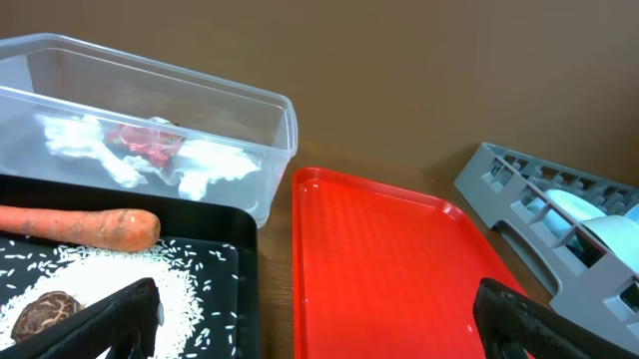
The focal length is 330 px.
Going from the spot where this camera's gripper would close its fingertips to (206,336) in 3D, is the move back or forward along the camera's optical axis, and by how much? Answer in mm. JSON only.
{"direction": "forward", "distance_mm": 151}

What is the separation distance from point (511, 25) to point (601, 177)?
45.4 cm

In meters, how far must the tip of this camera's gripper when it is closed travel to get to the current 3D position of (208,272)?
0.231

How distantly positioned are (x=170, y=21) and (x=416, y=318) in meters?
0.536

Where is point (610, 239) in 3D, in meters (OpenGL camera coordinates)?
(0.349, -0.071, -0.385)

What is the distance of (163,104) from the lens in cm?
45.5

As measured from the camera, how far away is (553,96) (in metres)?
0.617

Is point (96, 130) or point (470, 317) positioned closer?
point (96, 130)

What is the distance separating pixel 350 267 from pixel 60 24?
55.6cm

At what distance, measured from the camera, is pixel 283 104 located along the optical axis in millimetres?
462

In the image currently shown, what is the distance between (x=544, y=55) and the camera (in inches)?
22.55

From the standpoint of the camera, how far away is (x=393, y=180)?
59.6 cm

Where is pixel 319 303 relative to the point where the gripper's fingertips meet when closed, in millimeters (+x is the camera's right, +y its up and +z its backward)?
(0, -83, -212)

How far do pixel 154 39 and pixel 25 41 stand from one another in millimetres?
179

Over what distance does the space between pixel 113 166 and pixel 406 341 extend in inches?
12.83

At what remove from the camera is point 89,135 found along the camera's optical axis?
29.0 centimetres

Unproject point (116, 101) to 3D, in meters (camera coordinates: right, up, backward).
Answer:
(-0.282, 0.110, -0.445)

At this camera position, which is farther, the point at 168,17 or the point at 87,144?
the point at 168,17

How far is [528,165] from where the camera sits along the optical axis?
2.210ft

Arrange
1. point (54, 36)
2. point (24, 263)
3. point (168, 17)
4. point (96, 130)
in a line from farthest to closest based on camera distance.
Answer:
point (168, 17), point (54, 36), point (96, 130), point (24, 263)

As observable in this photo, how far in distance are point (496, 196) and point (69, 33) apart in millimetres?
738

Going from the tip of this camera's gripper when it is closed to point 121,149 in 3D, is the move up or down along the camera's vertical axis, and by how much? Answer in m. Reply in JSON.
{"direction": "up", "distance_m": 0.063}

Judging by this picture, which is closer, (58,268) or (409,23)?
(58,268)

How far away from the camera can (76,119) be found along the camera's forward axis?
280 mm

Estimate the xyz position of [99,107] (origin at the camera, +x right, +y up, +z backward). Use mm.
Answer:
(-307, 102, -447)

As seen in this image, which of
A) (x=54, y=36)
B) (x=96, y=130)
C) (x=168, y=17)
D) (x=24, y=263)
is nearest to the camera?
(x=24, y=263)

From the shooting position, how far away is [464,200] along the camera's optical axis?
2.038 feet
